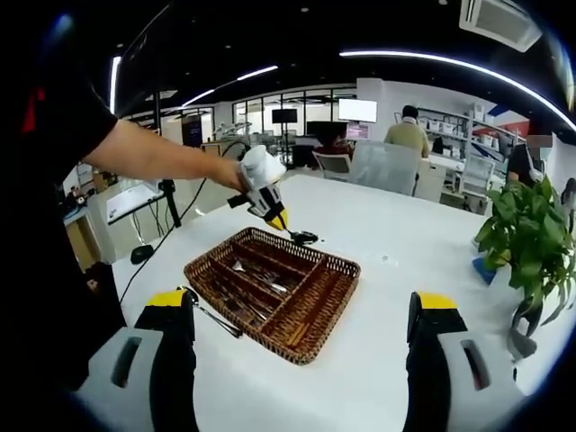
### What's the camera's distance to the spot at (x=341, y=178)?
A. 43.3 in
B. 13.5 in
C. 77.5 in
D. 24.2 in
C

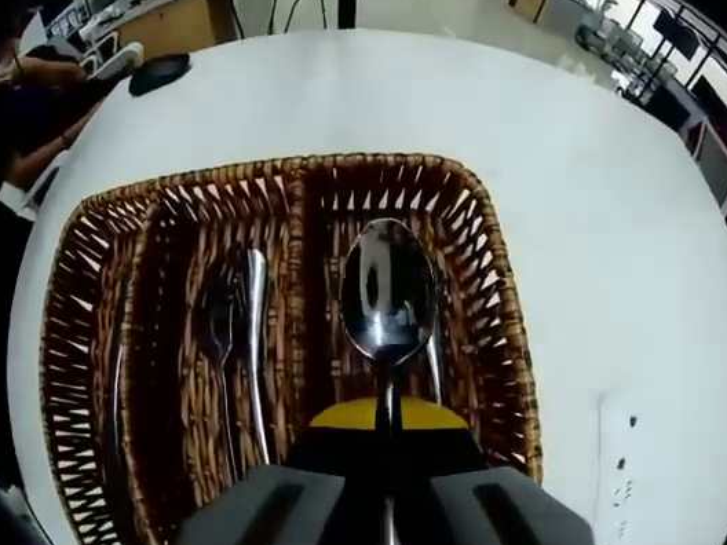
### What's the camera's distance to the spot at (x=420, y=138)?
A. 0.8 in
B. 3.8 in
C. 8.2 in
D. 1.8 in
C

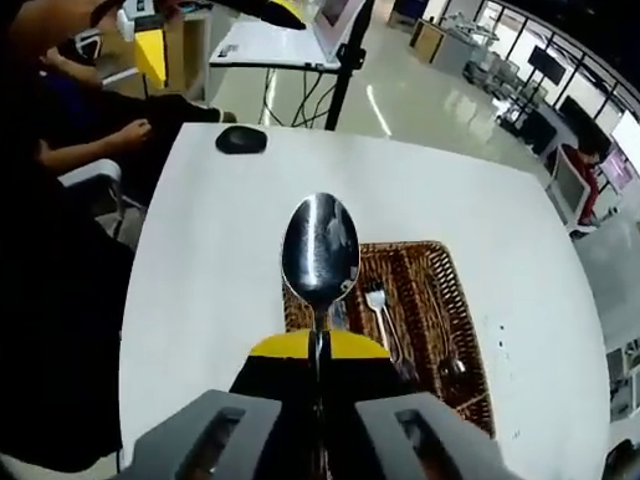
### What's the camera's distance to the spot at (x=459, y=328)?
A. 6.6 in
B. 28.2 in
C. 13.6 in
C

